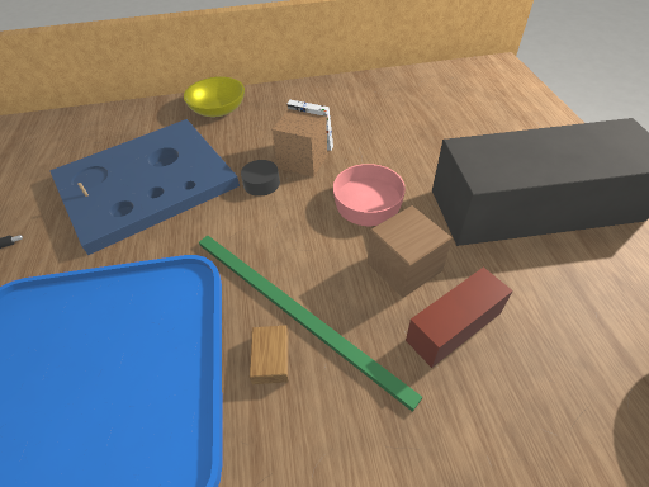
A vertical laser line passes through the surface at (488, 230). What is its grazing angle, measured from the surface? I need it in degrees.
0 deg
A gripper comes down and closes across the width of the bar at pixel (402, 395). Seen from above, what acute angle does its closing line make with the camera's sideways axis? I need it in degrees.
47 deg
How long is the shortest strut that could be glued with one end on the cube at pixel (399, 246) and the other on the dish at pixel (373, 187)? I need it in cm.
3.1 cm
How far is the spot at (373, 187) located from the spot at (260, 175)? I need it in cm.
14.7 cm
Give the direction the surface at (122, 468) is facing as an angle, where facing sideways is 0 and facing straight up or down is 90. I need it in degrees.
90 deg
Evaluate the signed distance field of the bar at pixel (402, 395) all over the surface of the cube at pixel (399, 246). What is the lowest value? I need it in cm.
7.7 cm
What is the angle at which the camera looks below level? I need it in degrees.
49 deg
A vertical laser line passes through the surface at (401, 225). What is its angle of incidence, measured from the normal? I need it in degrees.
0 deg
